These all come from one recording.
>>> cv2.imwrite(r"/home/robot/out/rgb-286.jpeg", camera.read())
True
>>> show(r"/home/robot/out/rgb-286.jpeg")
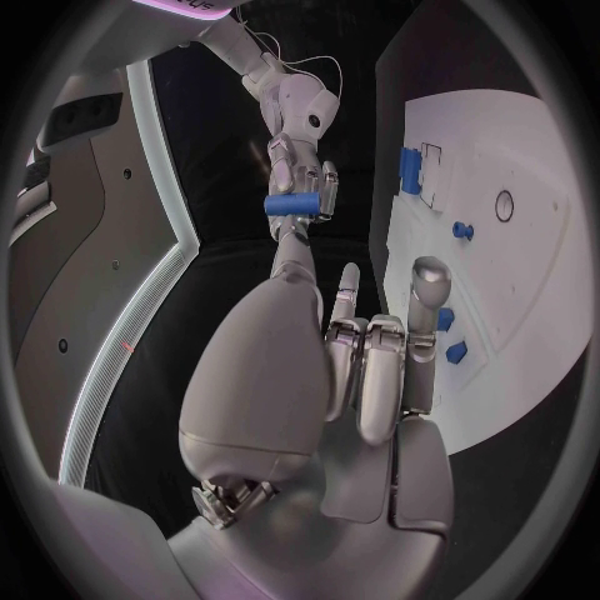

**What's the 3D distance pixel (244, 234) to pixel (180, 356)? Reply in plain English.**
The distance separating pixel (244, 234) and pixel (180, 356) is roughly 92.1 cm.

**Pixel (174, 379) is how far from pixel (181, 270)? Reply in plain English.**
Between pixel (181, 270) and pixel (174, 379), the distance is 95.2 cm.

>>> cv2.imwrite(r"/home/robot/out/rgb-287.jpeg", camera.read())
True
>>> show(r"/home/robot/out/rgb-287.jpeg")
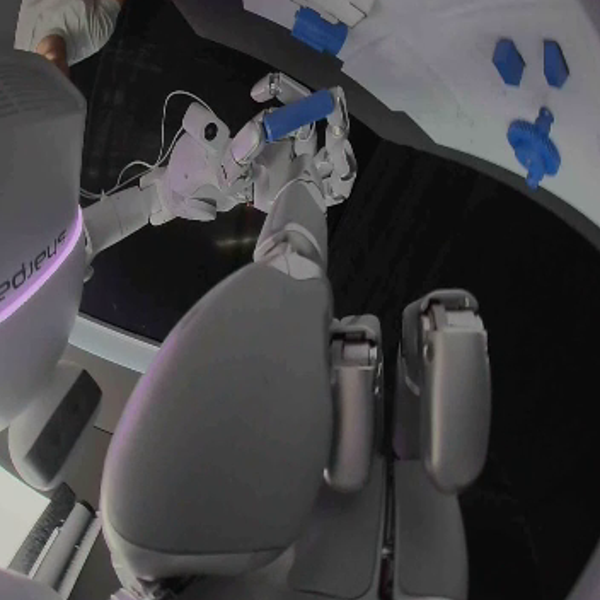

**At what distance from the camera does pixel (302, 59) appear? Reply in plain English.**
The depth of pixel (302, 59) is 34.5 cm.

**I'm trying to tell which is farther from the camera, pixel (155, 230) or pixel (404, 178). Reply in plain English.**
As for pixel (155, 230) and pixel (404, 178), the farther away is pixel (155, 230).

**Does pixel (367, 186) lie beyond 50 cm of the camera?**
yes

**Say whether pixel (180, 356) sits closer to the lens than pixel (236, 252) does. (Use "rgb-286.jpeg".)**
yes

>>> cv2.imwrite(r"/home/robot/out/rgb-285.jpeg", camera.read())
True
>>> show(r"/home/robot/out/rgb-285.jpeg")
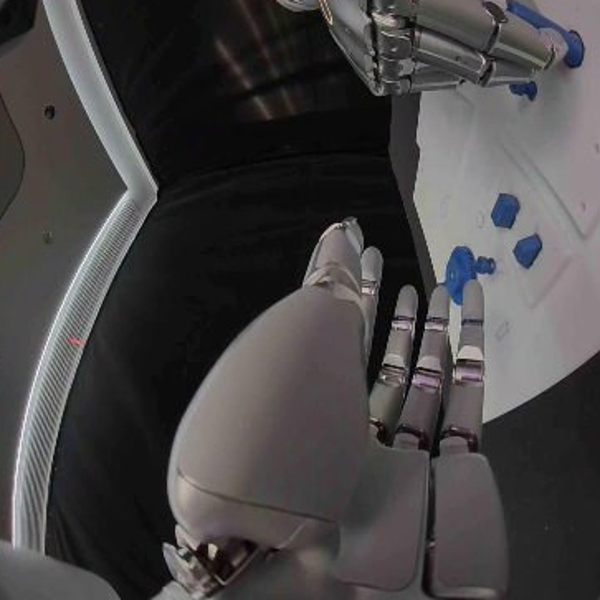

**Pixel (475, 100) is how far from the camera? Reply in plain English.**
Pixel (475, 100) has a depth from the camera of 15.2 cm.

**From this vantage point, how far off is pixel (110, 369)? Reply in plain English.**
Pixel (110, 369) has a depth from the camera of 82.0 cm.

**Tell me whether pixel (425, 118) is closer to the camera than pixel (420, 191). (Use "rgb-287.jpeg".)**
yes

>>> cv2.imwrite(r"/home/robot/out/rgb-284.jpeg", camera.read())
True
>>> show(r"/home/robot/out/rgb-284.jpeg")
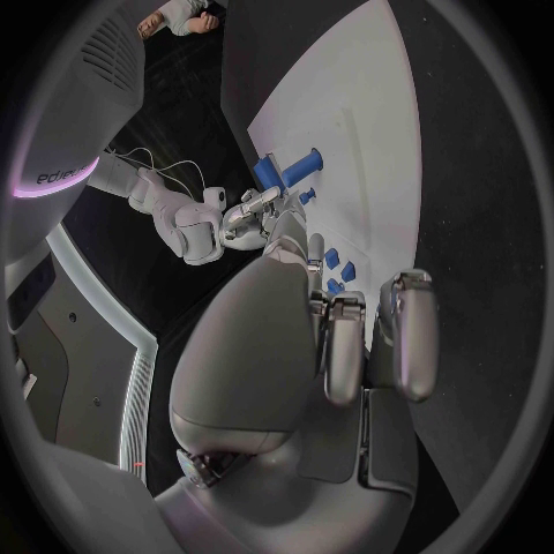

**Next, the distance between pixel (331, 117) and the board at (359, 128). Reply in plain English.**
Taking depth into account, pixel (331, 117) and the board at (359, 128) are 2.4 cm apart.

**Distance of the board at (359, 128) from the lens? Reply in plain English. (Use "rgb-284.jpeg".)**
From the look of it, the board at (359, 128) is 8.7 cm from the camera.

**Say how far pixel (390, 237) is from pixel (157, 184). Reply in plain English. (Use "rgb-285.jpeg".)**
Measured in 3D, the distance from pixel (390, 237) to pixel (157, 184) is 159.8 cm.

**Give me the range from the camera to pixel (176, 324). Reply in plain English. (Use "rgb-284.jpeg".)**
The estimated depth of pixel (176, 324) from the camera is 133.3 cm.

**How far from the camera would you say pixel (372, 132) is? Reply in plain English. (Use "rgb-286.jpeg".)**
Seen from the camera, pixel (372, 132) lies at a depth of 70.2 cm.

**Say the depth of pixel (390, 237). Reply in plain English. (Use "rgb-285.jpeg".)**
The distance between the lens and pixel (390, 237) is 77.4 cm.

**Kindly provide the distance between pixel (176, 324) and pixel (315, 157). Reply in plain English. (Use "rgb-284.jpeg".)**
The straight-line distance between pixel (176, 324) and pixel (315, 157) is 166.9 cm.

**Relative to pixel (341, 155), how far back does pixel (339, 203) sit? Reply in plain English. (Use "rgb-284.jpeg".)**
The distance from the camera to pixel (339, 203) exceeds that to pixel (341, 155) by 3.9 cm.

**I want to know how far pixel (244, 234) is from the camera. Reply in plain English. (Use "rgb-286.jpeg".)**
The distance from the camera to pixel (244, 234) is 135.6 cm.

